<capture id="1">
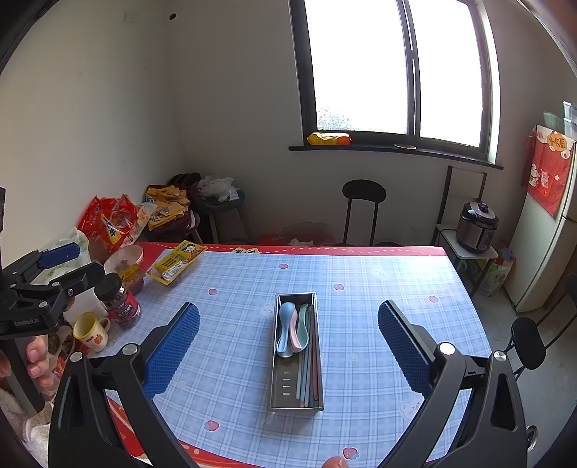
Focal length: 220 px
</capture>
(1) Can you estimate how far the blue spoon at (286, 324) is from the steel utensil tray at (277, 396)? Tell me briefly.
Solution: Roughly 16.4 cm in a straight line.
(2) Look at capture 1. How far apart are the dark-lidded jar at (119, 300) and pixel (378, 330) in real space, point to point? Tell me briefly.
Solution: The distance is about 65.2 cm.
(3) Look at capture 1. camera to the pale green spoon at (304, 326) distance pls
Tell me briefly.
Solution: Roughly 45.8 cm from the viewpoint.
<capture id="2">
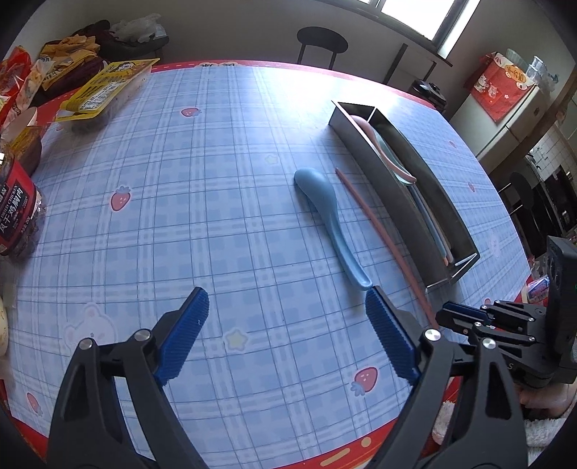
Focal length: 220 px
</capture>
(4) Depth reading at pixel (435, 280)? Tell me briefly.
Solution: It's about 20.0 cm away.
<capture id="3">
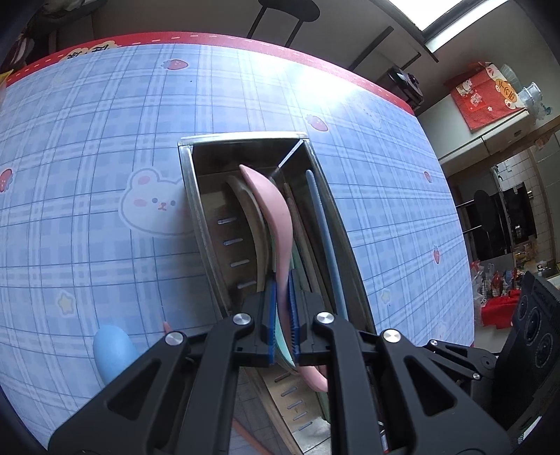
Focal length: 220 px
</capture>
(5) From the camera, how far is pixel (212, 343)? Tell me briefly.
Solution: It's roughly 6.0 cm from the lens.
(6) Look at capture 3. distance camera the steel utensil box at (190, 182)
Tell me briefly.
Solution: The camera is 10.9 cm from the steel utensil box at (190, 182).
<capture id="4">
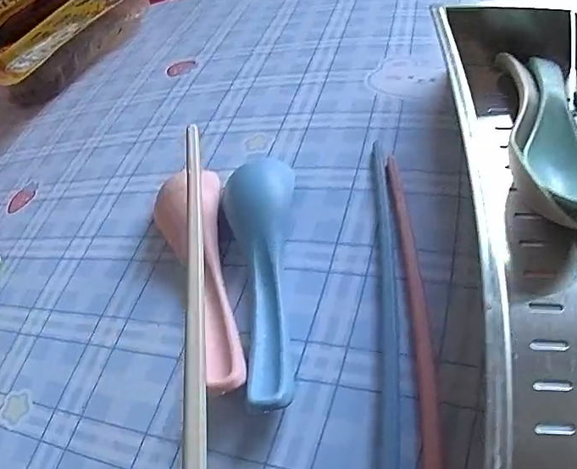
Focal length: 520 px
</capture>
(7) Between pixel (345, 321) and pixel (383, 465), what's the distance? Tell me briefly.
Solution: That's roughly 6.0 cm.
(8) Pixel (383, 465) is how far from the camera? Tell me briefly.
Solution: That's 15.6 cm.
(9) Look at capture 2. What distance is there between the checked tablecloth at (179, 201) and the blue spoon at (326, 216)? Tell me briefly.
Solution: 14.3 cm or so.
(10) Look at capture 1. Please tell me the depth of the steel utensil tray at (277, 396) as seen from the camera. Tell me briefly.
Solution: The camera is 34.5 cm from the steel utensil tray at (277, 396).
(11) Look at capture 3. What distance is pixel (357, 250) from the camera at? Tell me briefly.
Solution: I'd say 20.2 cm.
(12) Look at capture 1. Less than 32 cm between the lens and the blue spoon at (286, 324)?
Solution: Nope
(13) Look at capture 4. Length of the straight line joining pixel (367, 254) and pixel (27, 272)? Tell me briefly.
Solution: 19.2 cm or so.
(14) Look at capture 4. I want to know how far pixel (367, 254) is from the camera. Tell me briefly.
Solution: Around 21.9 cm.
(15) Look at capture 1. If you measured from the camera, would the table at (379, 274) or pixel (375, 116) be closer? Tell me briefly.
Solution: The table at (379, 274) is closer to the camera.
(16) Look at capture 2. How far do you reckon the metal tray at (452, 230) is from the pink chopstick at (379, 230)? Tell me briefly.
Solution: Roughly 12.3 cm in a straight line.
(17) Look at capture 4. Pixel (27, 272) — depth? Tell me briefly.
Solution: About 27.5 cm.
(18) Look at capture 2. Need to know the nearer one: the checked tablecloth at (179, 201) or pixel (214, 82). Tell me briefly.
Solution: The checked tablecloth at (179, 201), it seems.
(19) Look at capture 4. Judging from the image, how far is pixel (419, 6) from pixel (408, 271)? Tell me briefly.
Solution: About 27.5 cm apart.
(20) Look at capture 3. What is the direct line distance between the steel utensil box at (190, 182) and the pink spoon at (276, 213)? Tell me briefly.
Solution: Roughly 5.0 cm.
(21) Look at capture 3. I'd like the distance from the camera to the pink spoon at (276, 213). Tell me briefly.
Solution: Its depth is about 11.0 cm.
